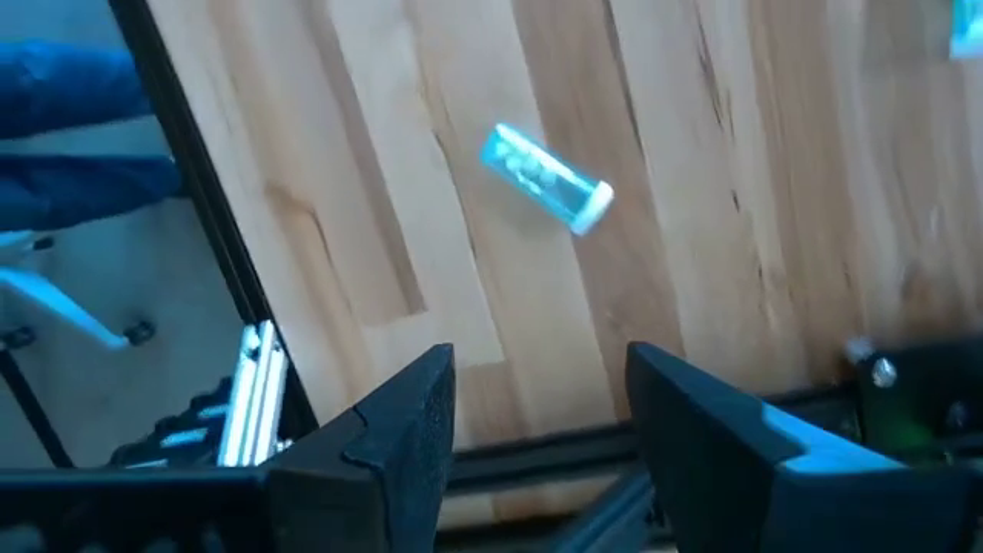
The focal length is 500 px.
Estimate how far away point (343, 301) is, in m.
0.298
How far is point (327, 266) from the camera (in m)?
0.292
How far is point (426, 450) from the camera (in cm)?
7.8
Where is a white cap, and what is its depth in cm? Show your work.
Position in the image: (602, 194)
Edges: (576, 234), (609, 186)
Apparent size = √((609 - 576)² + (234 - 186)²) = 58 px
Physical size ≈ 2.8 cm
Depth = focal length × physical size / apparent size = 500 × 2.8 / 58 = 24.1 cm
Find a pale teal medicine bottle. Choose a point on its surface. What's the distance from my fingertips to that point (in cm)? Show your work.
Where the fingertips would meet: pixel (550, 362), depth ≈ 10.9 cm
Pale teal medicine bottle: pixel (572, 194), depth ≈ 24.4 cm
Ahead = object depth - fingertip depth = 24.4 - 10.9 = 13.5 cm
Right of the fingertips ≈ 2.4 cm
Down from the fingertips ≈ -5.9 cm
Total distance = √(ahead² + right² + down²) = √(13.5² + 2.4² + (-5.9)²) = 14.9 cm
